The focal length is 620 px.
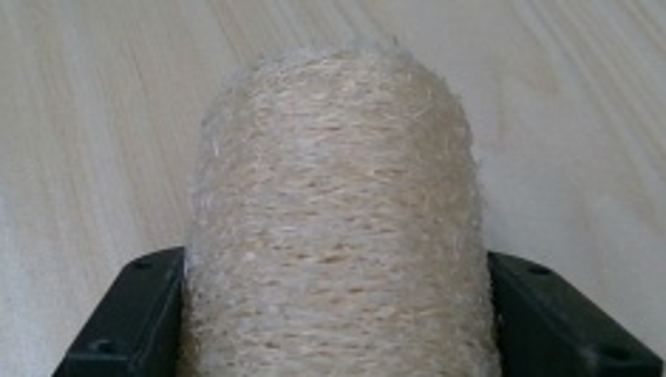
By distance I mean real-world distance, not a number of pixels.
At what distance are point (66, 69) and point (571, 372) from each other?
0.145 metres

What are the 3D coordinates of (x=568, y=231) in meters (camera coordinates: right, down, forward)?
(0.053, 0.010, 0.146)

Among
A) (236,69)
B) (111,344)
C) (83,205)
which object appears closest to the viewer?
(111,344)

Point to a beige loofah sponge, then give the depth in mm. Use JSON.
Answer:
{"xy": [333, 335], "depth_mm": 63}

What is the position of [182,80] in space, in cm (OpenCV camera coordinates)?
(-3.9, -2.8, 16.1)

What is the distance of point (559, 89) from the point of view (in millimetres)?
165

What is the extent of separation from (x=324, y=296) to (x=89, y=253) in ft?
0.298

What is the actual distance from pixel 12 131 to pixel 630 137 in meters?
0.154

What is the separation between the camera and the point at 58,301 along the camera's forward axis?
131 mm

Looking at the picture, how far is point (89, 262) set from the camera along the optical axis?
0.136m

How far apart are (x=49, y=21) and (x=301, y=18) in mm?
70

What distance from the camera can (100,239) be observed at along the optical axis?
139 millimetres

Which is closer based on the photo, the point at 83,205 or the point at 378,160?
the point at 378,160

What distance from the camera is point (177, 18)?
0.562ft

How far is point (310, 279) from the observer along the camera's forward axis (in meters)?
0.066

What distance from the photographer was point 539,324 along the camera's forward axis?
74 millimetres

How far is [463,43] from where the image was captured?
0.170 meters

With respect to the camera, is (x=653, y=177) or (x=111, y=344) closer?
(x=111, y=344)
